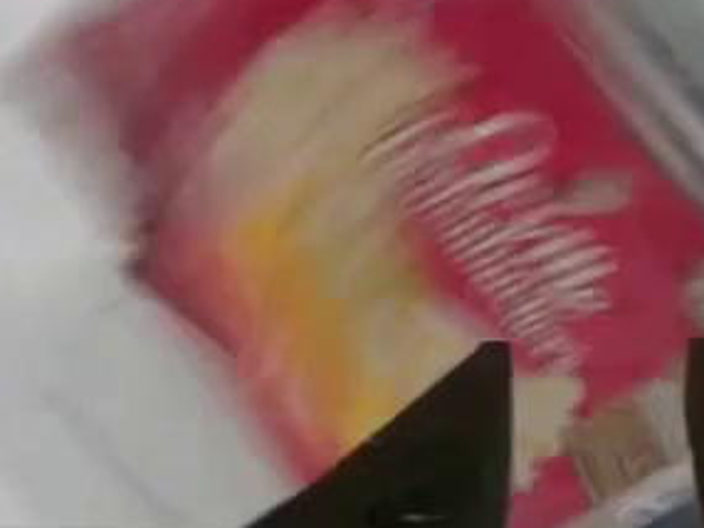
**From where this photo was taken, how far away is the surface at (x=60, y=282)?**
13.2in from the camera.

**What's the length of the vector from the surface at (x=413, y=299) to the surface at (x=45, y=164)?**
They're about 7.3in apart.

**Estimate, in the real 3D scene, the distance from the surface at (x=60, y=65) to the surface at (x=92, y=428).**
About 5.5in.

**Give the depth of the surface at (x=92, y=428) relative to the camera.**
Approximately 13.1in.

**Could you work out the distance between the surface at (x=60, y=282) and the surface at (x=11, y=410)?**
The distance is about 2.1in.

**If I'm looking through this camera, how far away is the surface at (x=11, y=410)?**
Looks like 13.3in.

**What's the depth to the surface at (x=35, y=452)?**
I'd say 13.3in.

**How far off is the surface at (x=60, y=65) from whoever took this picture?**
Roughly 13.1in.

